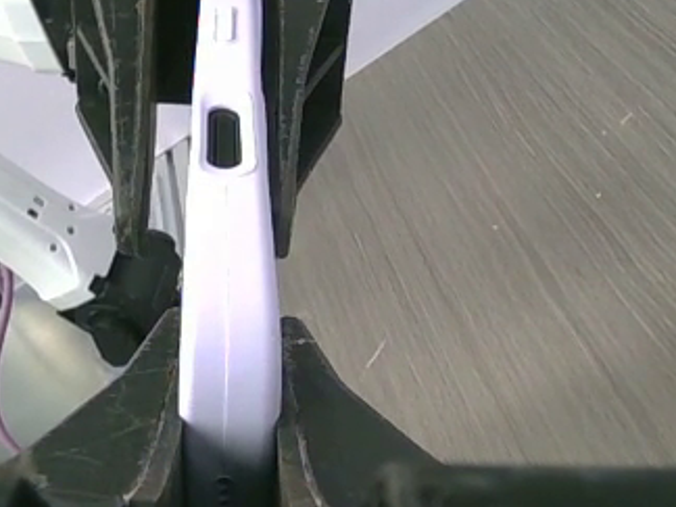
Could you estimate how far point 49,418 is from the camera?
74.4 cm

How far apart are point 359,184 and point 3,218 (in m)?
0.309

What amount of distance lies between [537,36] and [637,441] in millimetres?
365

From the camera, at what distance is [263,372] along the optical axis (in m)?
0.094

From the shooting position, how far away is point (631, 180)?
0.567 metres

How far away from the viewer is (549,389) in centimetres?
51.1

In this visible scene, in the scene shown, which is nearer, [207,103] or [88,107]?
[207,103]

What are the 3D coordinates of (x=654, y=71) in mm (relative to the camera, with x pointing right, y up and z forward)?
(227, 132, 612)

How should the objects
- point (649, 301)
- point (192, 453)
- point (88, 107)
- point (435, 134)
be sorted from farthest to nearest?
point (435, 134) > point (649, 301) > point (88, 107) > point (192, 453)

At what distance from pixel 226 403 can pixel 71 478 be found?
0.075 feet

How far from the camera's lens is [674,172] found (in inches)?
21.80

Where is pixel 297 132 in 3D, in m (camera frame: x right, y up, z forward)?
(-0.010, 0.028, 0.187)

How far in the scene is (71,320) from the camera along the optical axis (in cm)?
56.6

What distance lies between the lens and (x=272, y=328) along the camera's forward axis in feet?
0.321

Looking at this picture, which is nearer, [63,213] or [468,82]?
[63,213]

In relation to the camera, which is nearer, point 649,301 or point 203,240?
point 203,240

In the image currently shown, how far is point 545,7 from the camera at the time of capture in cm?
71.4

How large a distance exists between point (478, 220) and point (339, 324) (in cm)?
13.0

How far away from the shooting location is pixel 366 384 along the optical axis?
1.909 feet

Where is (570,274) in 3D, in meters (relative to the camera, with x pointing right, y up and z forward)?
(0.149, -0.013, 0.549)

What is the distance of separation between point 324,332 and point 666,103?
0.960ft

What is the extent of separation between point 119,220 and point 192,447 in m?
0.095

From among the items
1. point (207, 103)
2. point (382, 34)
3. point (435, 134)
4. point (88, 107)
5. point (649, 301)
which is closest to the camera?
point (207, 103)
